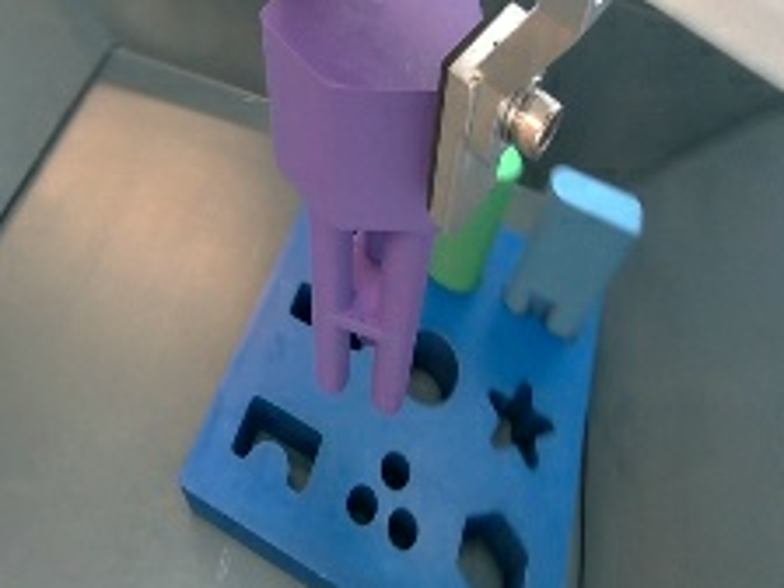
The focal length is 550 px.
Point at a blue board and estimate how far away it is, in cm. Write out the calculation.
Pixel: (442, 523)
Endpoints: (210, 411), (580, 466)
Size in the image = √((580 − 210)² + (466 − 411)²) = 374 px
Real size ≈ 24.0 cm
Depth = focal length × real size / size in the image = 550 × 24.0 / 374 = 35.3 cm
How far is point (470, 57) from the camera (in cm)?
11.7
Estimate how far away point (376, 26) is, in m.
0.142
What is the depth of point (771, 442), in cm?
32.0
